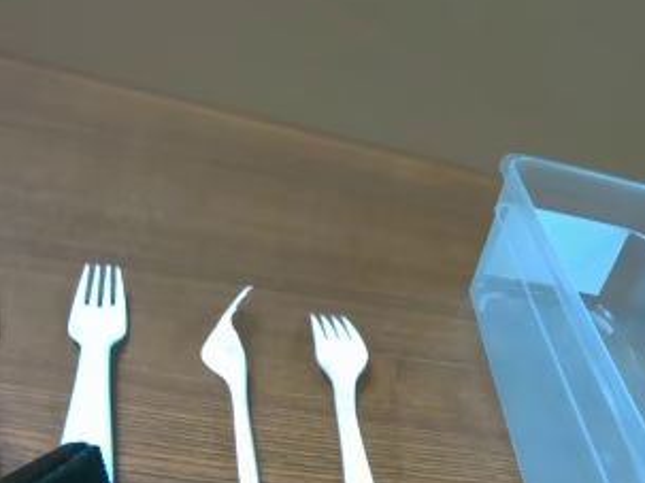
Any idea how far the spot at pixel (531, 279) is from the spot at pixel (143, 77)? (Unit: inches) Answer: Around 15.7 inches
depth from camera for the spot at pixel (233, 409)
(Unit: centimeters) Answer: Around 33.8 centimeters
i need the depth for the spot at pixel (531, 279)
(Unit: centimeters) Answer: Around 35.8 centimeters
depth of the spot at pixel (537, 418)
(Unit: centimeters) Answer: Around 32.8 centimeters
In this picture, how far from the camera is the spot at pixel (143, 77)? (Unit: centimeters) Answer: Around 61.5 centimeters
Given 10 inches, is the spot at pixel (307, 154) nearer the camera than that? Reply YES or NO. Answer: NO
